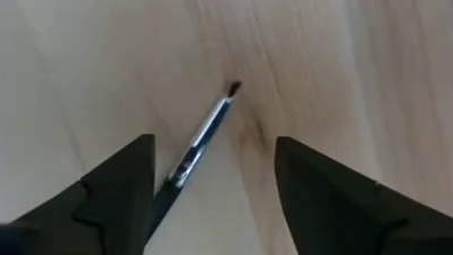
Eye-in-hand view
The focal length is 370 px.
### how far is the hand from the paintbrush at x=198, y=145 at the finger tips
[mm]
8 mm

